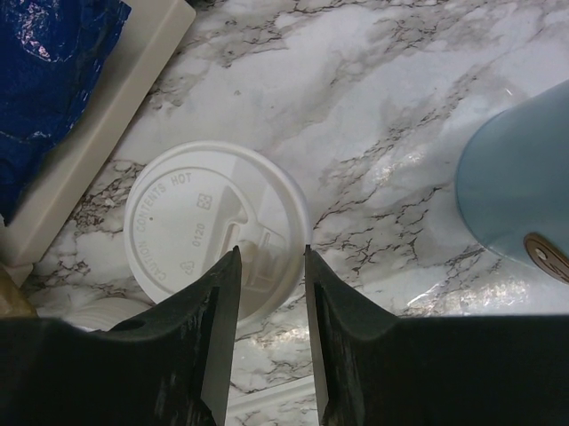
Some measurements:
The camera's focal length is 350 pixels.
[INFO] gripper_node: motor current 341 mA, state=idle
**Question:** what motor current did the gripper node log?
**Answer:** It logged 341 mA.

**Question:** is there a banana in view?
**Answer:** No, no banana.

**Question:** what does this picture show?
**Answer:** A gripper's view of a marble-patterned surface with a white disposable cup lid, a blue packet and a light-blue object around it.

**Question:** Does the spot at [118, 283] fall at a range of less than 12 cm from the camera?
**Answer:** Nope.

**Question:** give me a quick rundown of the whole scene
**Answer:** Two dark gripper fingers reach in from the bottom over a white and grey marble-look surface, with a white plastic lid close to their tips. A light-blue rounded object is cut off at the right edge, and a shiny dark blue packet sits by a beige edge at the top left. Some other white items are partly hidden near the bottom.

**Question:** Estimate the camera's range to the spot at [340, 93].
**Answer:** 24.0 cm.

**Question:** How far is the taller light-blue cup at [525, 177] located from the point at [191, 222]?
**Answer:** 14.5 cm.

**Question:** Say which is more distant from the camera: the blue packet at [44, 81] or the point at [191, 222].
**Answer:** The blue packet.

